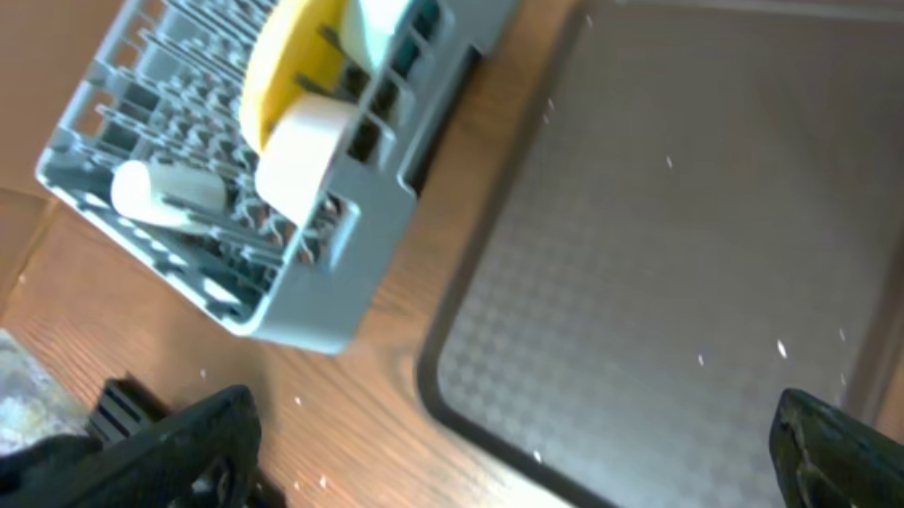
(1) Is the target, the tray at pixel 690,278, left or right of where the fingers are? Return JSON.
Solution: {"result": "right"}
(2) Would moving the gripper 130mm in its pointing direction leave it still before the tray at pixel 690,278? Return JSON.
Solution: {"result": true}
